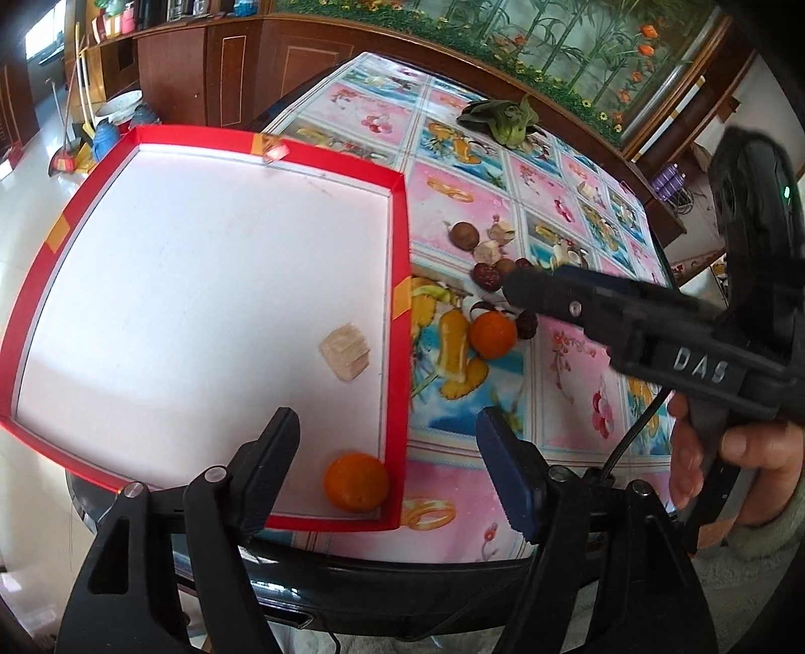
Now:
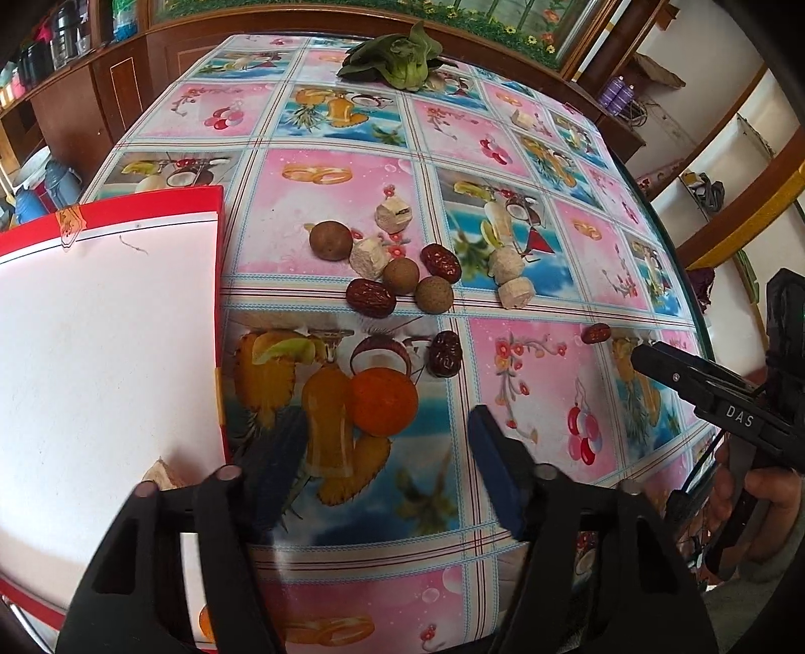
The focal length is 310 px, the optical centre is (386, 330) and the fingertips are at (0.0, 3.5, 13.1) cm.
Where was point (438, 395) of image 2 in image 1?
[518, 349]
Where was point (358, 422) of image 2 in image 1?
[476, 345]
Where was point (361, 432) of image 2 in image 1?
[475, 354]
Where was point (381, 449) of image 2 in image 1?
[483, 370]
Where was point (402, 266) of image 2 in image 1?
[509, 264]
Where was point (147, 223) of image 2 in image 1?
[331, 176]
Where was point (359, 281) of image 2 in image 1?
[483, 264]
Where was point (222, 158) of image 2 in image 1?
[380, 154]
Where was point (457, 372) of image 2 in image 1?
[531, 338]
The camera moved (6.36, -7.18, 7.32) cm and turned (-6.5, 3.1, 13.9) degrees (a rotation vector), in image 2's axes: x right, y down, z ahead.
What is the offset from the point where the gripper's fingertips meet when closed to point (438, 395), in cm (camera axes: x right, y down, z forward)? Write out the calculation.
Match in image 1: (518, 349)
Lens distortion: small
With the camera's turn undone = (518, 349) rotated by (6.5, -3.1, -13.9) degrees = (496, 284)
Disparity in y = 284 − 395 = -111 px
Pixels from centre = 284 − 330 = -46 px
Depth = (focal length × move down − pixels from centre × move ahead) / disparity = (310 × (-7.18) − (-46) × 7.32) / (-111) = (-2225.8 − (-336.72)) / (-111) = -1889.08 / (-111) = 17.0 cm
Right of the camera = (x − centre x) × depth / focal length = (438 − 386) × 17.0 / 310 = 2.9 cm
Down from the camera = (y − centre y) × depth / focal length = (395 − 330) × 17.0 / 310 = 3.6 cm
From the fingertips = (right, down, depth) − fingertips = (2.9, 3.6, 17.0) − (0.0, 3.5, 13.1) = (2.9, 0.1, 3.9) cm
Between the fingers? no
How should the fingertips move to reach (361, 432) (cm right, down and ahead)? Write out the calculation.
Match in image 1: (475, 354)
Lens distortion: small
With the camera's turn undone = (475, 354) rotated by (6.5, -3.1, -13.9) degrees = (456, 299)
Disparity in y = 299 − 432 = -133 px
Pixels from centre = 299 − 330 = -31 px
Depth = (focal length × move down − pixels from centre × move ahead) / disparity = (310 × (-7.18) − (-31) × 7.32) / (-133) = (-2225.8 − (-226.92)) / (-133) = -1998.88 / (-133) = 15.0 cm
Right of the camera ≈ -1.3 cm
Down from the camera ≈ 5.2 cm
From the fingertips = (right, down, depth) − fingertips = (-1.3, 5.2, 15.0) − (0.0, 3.5, 13.1) = (-1.3, 1.7, 1.9) cm
Between the fingers? no
